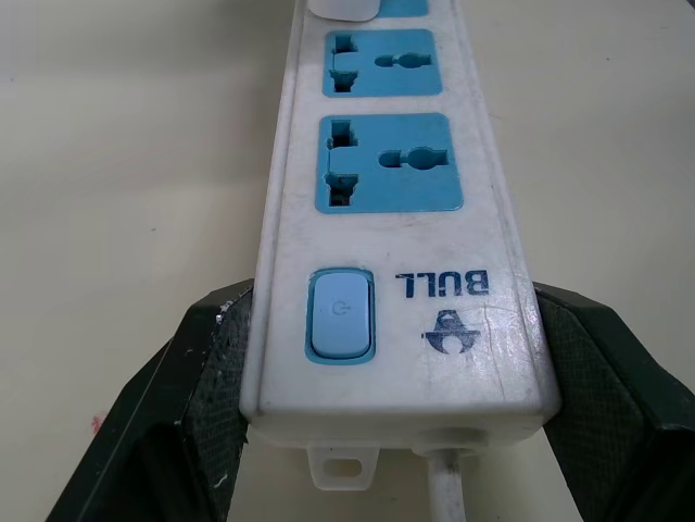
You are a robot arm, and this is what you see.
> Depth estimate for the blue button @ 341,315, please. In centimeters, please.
About 7.6 cm.
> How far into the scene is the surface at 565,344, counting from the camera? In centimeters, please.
That's 7.4 cm.
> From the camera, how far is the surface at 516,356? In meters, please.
About 0.075 m from the camera.
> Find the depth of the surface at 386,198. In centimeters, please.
It's 9.4 cm away.
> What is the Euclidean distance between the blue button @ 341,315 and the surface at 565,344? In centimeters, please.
~3.9 cm
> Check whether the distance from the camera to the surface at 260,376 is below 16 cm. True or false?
true
